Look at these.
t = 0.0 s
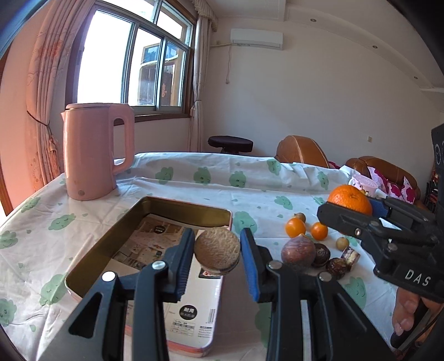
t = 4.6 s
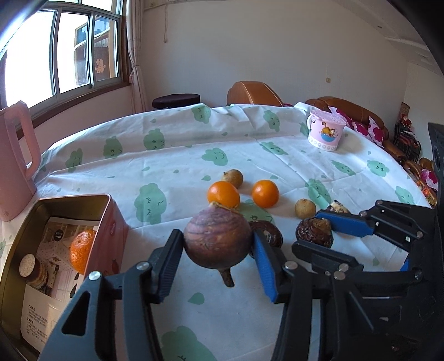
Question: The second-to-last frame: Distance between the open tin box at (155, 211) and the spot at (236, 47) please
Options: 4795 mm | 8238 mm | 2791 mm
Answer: 2791 mm

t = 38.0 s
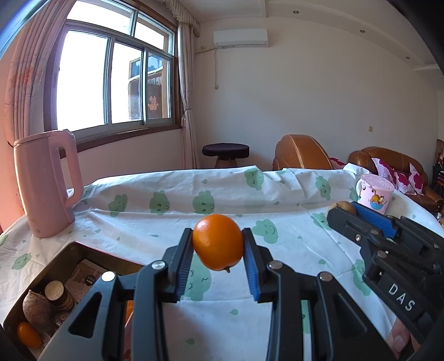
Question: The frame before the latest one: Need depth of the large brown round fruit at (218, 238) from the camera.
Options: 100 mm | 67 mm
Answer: 100 mm

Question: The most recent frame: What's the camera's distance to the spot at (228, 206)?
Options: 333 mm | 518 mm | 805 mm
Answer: 333 mm

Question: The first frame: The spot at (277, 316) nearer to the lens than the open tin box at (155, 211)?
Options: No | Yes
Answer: Yes

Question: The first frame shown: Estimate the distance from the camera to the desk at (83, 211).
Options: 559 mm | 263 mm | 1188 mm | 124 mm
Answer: 263 mm

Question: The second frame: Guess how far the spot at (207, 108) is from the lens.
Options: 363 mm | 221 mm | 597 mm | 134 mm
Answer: 363 mm

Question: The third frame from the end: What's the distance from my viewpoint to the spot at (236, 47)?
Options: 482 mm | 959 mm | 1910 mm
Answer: 1910 mm

